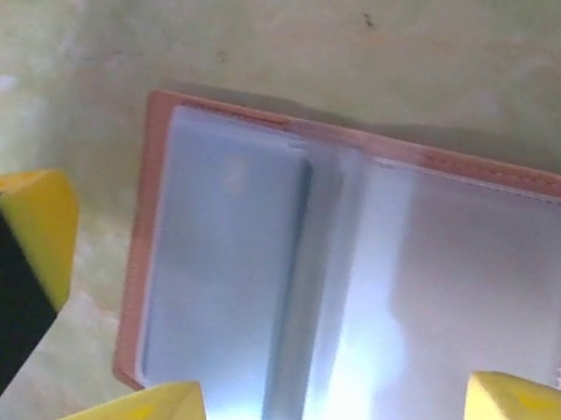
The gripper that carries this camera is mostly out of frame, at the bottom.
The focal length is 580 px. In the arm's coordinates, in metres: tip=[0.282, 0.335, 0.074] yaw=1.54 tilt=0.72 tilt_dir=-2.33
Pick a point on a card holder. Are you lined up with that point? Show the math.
Card holder: pixel (394, 267)
Where the gripper would land if it went straight down: (460, 329)
Gap right in the image ≈ -0.015 m
Gap up in the image ≈ 0.014 m
Image right, in the arm's axes = (cos(yaw), sin(yaw)) = (cos(1.54), sin(1.54)) = (0.031, 1.000)
Image up, in the arm's axes = (-sin(yaw), cos(yaw)) = (-1.000, 0.031)
Move = gap right × image right + gap up × image up = -0.015 × (0.031, 1.000) + 0.014 × (-1.000, 0.031) = (-0.014, -0.015) m
Goal = tip + move = (0.282, 0.335) + (-0.014, -0.015) = (0.268, 0.320) m
Length of the move = √((-0.014)² + (-0.015)²) = 0.021 m
Lined up (within 0.02 m)? 0.021 ≥ 0.02, so no
